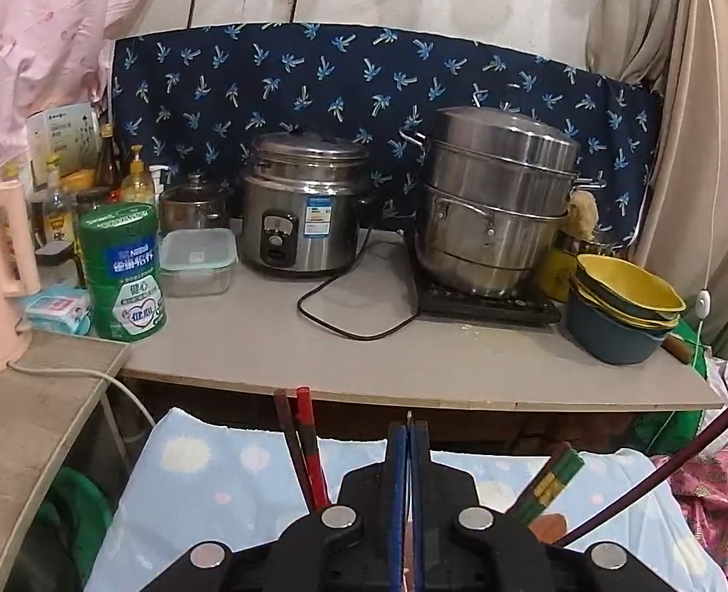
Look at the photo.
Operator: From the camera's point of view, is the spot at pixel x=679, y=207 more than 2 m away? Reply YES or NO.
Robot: NO
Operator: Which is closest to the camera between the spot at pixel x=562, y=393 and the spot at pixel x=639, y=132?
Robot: the spot at pixel x=562, y=393
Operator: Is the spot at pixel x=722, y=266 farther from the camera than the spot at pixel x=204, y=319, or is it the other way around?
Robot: the spot at pixel x=722, y=266
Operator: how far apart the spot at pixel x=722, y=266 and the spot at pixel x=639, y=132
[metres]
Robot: around 0.483 m
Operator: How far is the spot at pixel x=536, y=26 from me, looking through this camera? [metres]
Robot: around 0.922 m
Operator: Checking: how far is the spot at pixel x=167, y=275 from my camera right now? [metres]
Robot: around 0.680 m
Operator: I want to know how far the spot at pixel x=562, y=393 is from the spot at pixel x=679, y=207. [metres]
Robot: around 0.690 m
